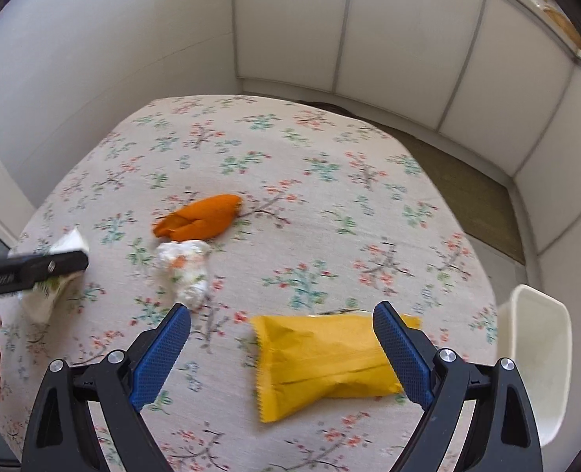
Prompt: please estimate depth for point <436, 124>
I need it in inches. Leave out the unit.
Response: 27.1

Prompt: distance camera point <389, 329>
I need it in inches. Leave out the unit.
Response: 3.6

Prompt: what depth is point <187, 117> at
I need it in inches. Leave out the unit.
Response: 11.8

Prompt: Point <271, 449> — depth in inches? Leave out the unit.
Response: 4.6

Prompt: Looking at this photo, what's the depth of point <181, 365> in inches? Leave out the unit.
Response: 5.8

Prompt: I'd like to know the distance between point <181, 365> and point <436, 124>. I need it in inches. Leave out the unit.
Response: 37.3

